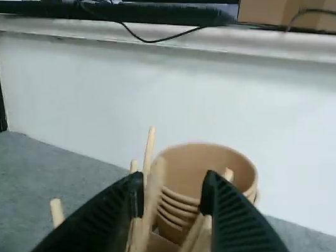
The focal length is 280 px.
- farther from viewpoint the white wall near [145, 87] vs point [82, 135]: point [82, 135]
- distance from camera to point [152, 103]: 19 inches
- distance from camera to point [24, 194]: 18 inches
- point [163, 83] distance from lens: 18 inches
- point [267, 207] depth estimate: 17 inches
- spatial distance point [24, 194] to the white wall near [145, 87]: 10 inches
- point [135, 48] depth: 18 inches
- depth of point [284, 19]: 13 inches
